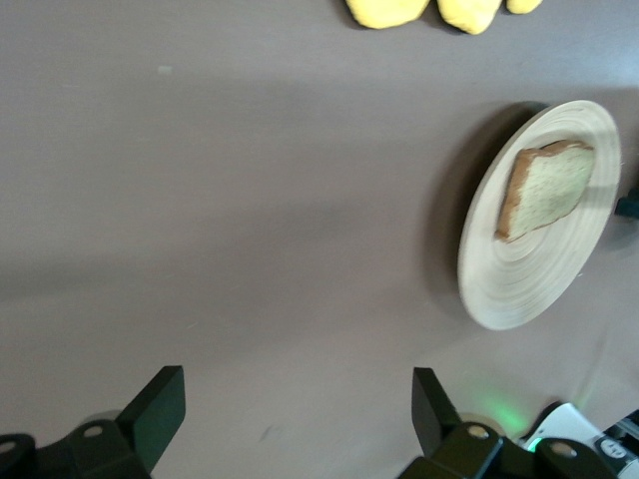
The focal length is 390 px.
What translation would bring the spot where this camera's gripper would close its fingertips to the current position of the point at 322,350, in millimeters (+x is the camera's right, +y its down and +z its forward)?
(11, 55, 258)

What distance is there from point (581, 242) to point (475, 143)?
0.924 ft

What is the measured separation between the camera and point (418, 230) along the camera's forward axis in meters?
0.429

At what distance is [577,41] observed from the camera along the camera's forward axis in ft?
1.472

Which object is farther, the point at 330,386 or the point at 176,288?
the point at 330,386

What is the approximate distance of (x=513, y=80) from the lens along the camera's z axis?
0.420 meters

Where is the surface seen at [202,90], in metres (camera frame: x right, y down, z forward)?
(-0.085, -0.109, 0.272)

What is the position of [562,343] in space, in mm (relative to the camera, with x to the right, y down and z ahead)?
(457, 190, 730)

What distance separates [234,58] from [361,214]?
180 millimetres

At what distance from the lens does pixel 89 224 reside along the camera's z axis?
0.875 feet

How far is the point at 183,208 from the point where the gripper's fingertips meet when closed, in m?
0.185

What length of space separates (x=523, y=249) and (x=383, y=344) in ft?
0.778

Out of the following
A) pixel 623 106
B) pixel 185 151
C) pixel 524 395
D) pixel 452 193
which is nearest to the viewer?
pixel 185 151

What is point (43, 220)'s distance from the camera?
253 mm

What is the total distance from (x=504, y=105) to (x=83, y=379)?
487mm

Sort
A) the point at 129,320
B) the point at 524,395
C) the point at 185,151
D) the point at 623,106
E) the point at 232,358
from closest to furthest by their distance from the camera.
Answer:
the point at 185,151
the point at 129,320
the point at 232,358
the point at 623,106
the point at 524,395

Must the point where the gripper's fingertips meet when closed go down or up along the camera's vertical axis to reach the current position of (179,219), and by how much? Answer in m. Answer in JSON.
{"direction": "up", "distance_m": 0.081}

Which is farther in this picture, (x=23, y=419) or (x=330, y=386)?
(x=330, y=386)

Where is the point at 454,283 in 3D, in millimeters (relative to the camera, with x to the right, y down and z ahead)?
(170, 52, 497)

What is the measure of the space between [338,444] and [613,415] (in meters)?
1.005

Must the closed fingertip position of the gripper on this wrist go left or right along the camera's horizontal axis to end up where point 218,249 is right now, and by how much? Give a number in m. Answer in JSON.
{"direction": "left", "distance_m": 0.076}

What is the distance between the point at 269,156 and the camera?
31.4 centimetres

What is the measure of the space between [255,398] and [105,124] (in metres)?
0.289

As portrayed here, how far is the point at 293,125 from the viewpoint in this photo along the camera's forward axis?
0.315 meters

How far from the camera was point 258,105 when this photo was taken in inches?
11.64

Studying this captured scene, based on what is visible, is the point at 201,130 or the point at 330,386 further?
the point at 330,386

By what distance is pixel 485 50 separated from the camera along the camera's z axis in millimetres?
386
